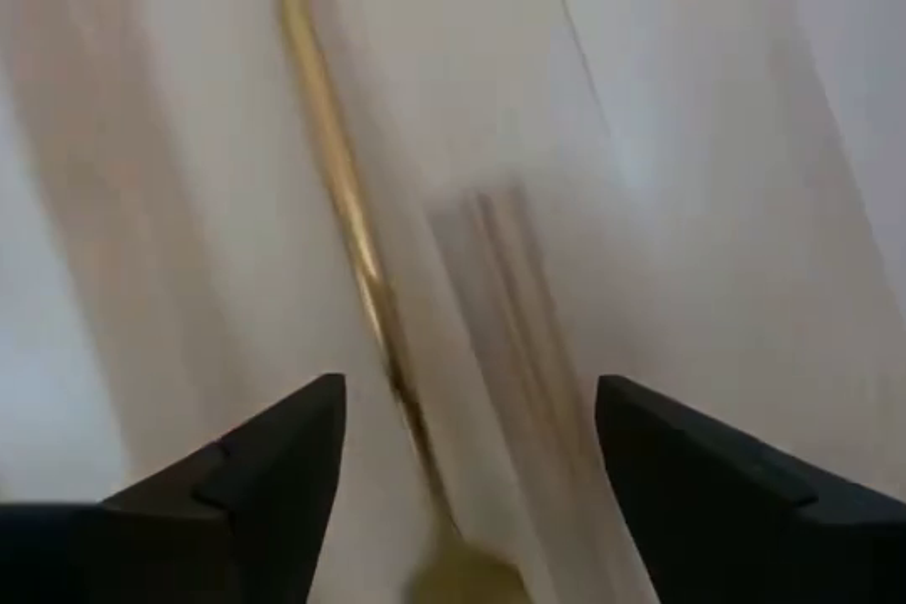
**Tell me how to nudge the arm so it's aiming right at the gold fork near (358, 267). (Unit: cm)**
left 2.6 cm, up 1.9 cm

